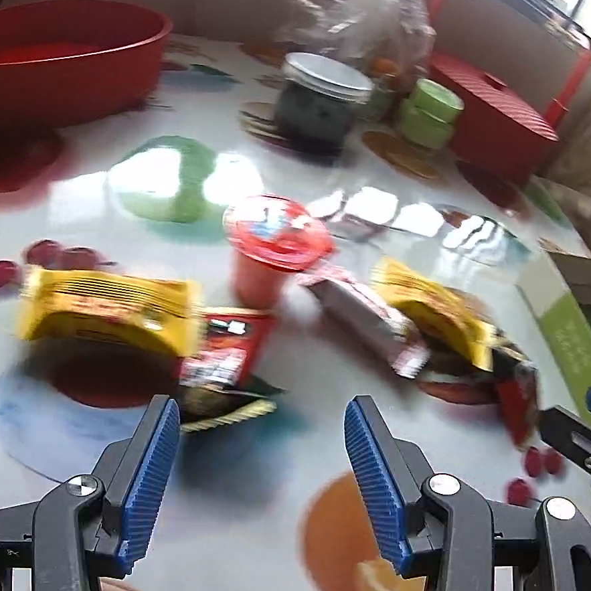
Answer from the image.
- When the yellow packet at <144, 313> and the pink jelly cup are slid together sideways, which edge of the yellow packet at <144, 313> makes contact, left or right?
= right
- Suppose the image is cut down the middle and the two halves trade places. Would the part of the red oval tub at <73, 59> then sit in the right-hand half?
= yes
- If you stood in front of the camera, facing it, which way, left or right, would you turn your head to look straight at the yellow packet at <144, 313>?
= right
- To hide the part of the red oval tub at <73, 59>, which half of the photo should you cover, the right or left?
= left
